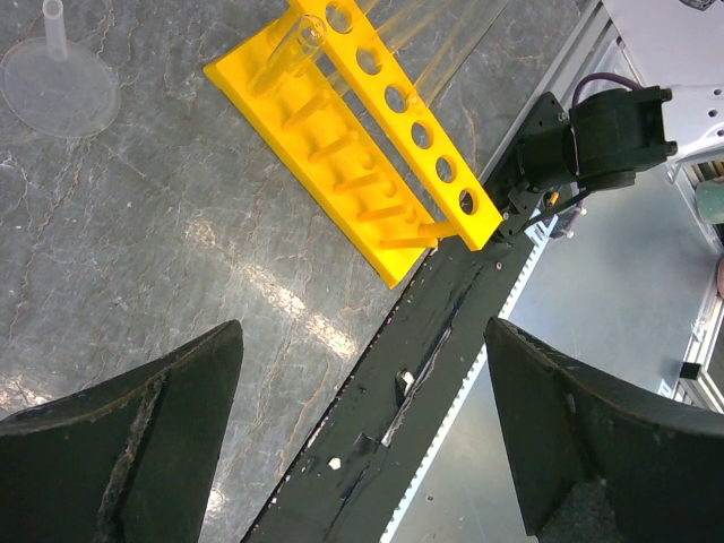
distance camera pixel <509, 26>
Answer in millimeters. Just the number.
517
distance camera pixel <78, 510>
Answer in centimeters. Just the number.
6.6
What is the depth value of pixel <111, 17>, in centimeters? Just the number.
29.9
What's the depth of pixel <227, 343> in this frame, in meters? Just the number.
0.133
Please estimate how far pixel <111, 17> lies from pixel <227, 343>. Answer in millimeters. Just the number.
289
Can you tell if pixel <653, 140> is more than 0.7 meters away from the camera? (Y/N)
N
